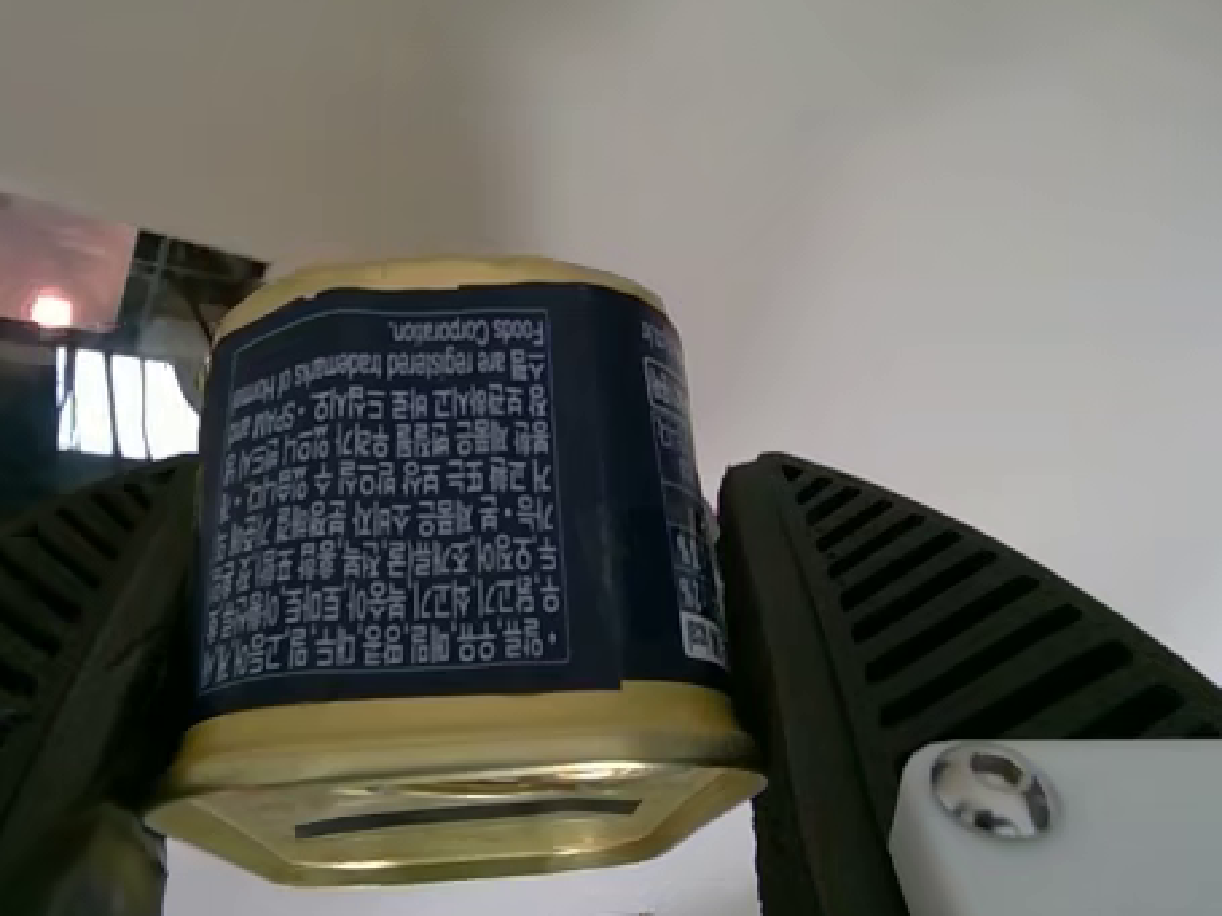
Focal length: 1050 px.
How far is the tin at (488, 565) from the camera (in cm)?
10.1
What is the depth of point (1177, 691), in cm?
7.9
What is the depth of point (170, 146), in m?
0.146
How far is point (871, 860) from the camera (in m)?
0.070
